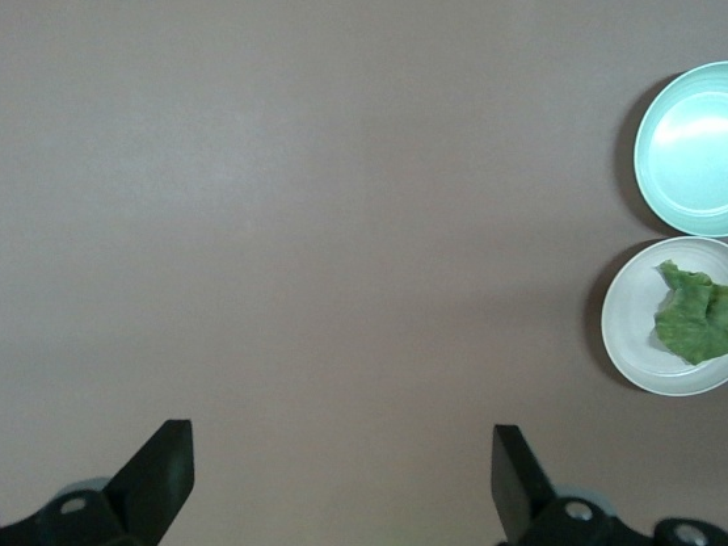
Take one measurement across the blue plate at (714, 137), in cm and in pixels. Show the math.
Real size: about 19.7 cm
Edge pixels: (712, 63), (712, 236)
Size in the image = 236 - 63 = 173 px
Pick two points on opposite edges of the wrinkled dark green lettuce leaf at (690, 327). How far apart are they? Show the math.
Real size: about 9.5 cm
Edge pixels: (678, 353), (713, 283)
Size in the image = sqrt((713 - 678)^2 + (353 - 283)^2) = 78 px
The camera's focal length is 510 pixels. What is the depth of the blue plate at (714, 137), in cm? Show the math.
Distance from the camera = focal length * real size / size in the image = 510 * 19.7 / 173 = 58.1 cm
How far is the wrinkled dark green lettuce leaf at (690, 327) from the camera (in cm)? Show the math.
Distance from the camera = focal length * real size / size in the image = 510 * 9.5 / 78 = 62.1 cm
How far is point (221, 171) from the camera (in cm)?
61.2
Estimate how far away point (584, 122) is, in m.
0.599
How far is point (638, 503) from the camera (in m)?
0.668
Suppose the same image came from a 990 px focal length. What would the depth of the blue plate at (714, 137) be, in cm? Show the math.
Distance from the camera = focal length * real size / size in the image = 990 * 19.7 / 173 = 112.7 cm
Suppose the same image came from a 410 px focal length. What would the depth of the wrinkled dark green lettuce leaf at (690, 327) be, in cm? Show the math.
Distance from the camera = focal length * real size / size in the image = 410 * 9.5 / 78 = 49.9 cm
